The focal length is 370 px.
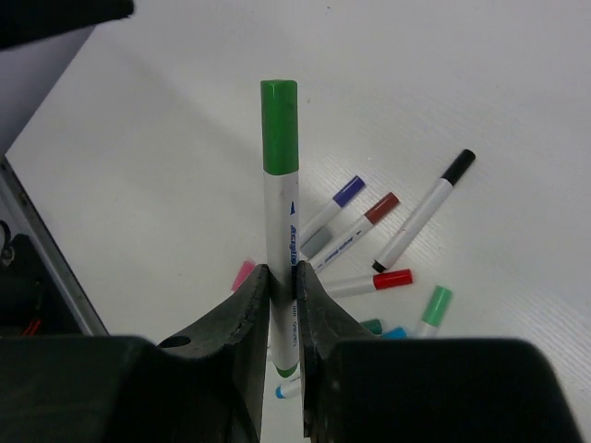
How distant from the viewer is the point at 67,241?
1.511 feet

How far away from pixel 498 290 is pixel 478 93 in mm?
161

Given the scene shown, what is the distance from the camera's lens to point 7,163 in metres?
0.557

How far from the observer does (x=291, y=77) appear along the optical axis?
1.237 ft

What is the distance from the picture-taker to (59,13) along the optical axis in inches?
5.52

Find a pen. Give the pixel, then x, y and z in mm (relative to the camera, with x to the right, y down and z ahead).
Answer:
[279,232], at (-6, 3, 131)

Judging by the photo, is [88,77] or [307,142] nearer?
[307,142]

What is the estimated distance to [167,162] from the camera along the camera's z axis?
0.421 m

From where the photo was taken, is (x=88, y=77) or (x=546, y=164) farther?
(x=88, y=77)

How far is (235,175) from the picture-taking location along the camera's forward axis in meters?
0.380

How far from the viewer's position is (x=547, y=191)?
0.877 feet

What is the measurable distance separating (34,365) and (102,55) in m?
0.597

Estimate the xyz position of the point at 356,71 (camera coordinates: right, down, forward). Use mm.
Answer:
(57, -147, 349)

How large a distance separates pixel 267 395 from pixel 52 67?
0.589m

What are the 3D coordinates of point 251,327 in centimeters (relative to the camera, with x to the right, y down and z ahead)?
(-1.1, 2.4, 8.4)

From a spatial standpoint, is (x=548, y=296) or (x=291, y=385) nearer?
(x=548, y=296)

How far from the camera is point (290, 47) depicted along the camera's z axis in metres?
0.386

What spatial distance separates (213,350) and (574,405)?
0.279 m
